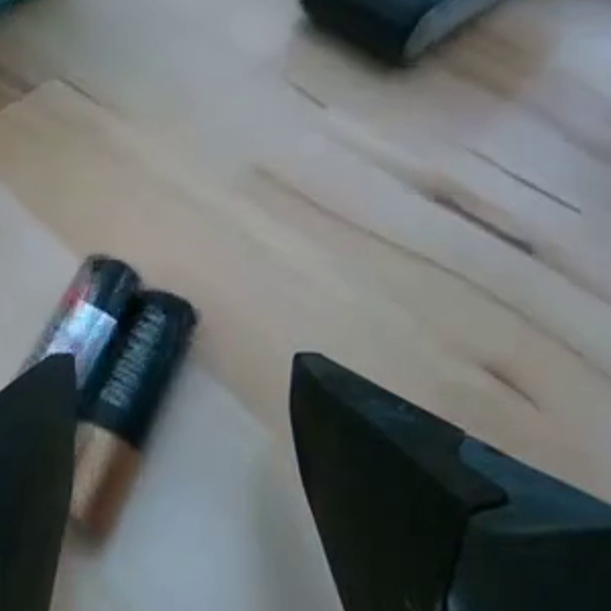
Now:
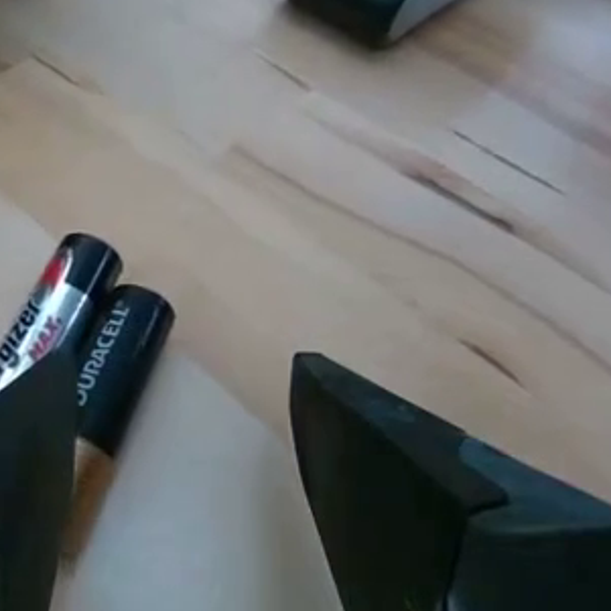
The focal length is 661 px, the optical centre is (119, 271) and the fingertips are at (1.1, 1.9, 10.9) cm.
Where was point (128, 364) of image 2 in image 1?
[153, 374]
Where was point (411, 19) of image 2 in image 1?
[426, 38]
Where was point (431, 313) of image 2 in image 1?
[445, 332]
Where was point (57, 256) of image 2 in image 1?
[80, 278]
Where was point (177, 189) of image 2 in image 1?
[199, 210]
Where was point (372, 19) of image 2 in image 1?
[390, 38]
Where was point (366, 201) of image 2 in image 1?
[383, 221]
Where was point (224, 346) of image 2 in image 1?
[240, 363]
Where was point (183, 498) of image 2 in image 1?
[197, 503]
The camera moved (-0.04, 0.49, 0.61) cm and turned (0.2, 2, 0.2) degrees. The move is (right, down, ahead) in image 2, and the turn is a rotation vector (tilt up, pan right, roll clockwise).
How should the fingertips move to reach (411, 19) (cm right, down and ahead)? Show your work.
In image 1: (426, 38)
Lens distortion: small
With the camera's turn undone = (426, 38) rotated by (-0.2, -2, -0.2) degrees = (397, 43)
Shift in y = 43 - 19 = 24 px
Pixels from centre = 43 - 271 = -228 px
Depth = (focal length · move down - pixels from centre · move ahead) / shift = (661 · 0.49 - (-228) · 0.61) / 24 = (323.89 - (-139.08)) / 24 = 462.97 / 24 = 19.3 cm
Right of the camera = (x - centre x) · depth / focal length = (411 - 119) · 19.3 / 661 = 8.5 cm
Down from the camera = (y - centre y) · depth / focal length = (19 - 271) · 19.3 / 661 = -7.4 cm
Offset = (right, down, depth) - fingertips = (8.5, -7.4, 19.3) - (1.1, 1.9, 10.9) = (7.4, -9.3, 8.4) cm
Would closing now pinch that exact spot? no
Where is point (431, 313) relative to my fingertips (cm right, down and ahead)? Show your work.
In image 1: (445, 332)
Lens distortion: small
With the camera's turn undone = (445, 332) rotated by (-0.2, -2, -0.2) degrees = (417, 332)
Shift in y = 332 - 313 = 19 px
Pixels from centre = 332 - 271 = 61 px
Depth = (focal length · move down - pixels from centre · move ahead) / shift = (661 · 0.49 - 61 · 0.61) / 19 = (323.89 - 37.21) / 19 = 286.68 / 19 = 15.1 cm
Right of the camera = (x - centre x) · depth / focal length = (431 - 119) · 15.1 / 661 = 7.1 cm
Down from the camera = (y - centre y) · depth / focal length = (313 - 271) · 15.1 / 661 = 1.0 cm
Offset = (right, down, depth) - fingertips = (7.1, 1.0, 15.1) - (1.1, 1.9, 10.9) = (6.0, -0.9, 4.2) cm
Would closing now pinch that exact spot? no
